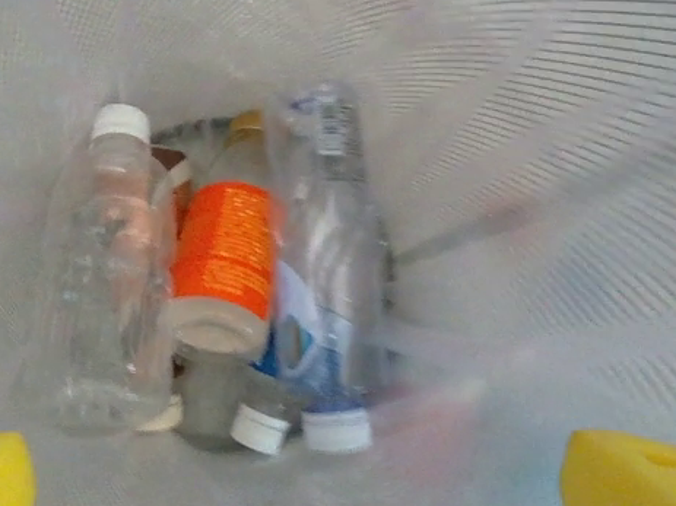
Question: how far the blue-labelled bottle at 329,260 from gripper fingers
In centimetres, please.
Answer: 20.6

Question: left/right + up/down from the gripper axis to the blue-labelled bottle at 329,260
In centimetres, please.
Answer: 1.9 right, then 6.4 down

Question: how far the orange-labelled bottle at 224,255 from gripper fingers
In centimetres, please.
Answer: 19.8

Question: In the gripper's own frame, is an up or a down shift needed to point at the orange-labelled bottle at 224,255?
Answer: down

